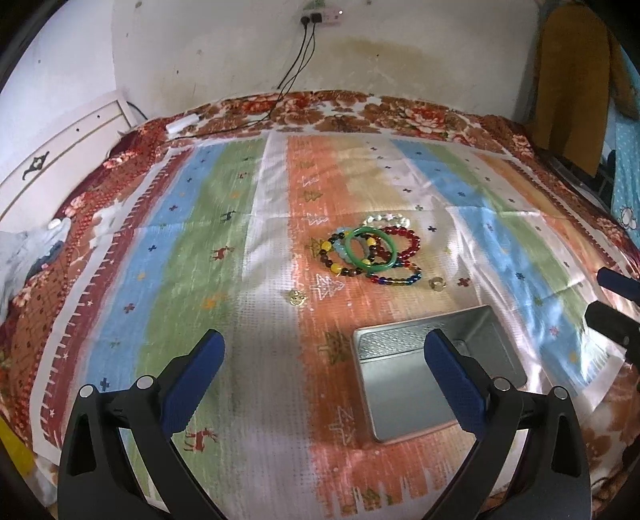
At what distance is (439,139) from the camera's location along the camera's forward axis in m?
0.76

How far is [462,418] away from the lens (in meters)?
0.06

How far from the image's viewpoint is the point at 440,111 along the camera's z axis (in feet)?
2.75

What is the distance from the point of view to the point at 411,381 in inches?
8.39

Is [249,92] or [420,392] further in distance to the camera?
[249,92]

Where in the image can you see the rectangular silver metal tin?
(404, 384)

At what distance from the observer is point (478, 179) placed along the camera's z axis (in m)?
0.56

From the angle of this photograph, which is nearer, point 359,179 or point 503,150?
point 359,179

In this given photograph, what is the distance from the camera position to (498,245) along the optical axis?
1.203ft

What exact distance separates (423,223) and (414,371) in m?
0.26

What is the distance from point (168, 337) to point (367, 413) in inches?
8.90

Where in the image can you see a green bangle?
[371, 251]

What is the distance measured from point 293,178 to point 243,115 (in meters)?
0.56

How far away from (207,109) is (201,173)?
0.58m

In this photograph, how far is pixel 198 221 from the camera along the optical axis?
378 mm

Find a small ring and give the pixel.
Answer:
(437, 284)

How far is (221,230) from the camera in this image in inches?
14.23

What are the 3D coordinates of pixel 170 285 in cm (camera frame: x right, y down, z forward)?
(-20.6, 2.9, 28.3)

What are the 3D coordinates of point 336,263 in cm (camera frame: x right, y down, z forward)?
(1.6, -0.1, 31.9)

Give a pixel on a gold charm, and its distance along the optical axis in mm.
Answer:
(298, 296), 285 mm

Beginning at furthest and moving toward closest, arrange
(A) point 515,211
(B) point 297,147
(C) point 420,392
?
(B) point 297,147 → (A) point 515,211 → (C) point 420,392
